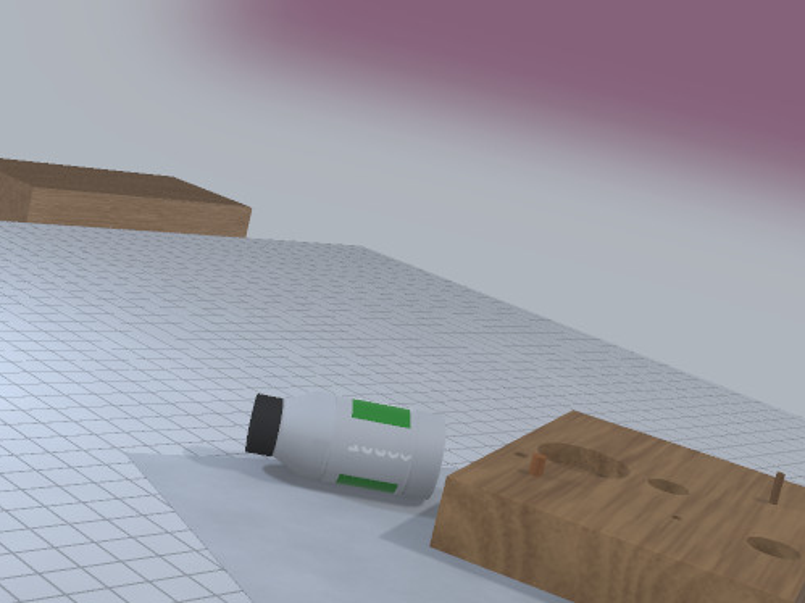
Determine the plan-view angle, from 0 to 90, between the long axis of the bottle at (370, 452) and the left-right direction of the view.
7°
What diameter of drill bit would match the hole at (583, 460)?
51 millimeters
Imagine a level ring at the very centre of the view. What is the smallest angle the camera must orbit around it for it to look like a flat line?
11°
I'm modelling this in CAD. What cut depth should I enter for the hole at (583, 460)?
11 millimeters
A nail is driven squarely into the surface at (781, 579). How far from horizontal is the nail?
90°
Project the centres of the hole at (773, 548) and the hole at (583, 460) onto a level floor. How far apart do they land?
114 millimeters
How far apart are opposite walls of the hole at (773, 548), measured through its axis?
26 millimeters
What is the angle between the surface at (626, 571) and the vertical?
0°
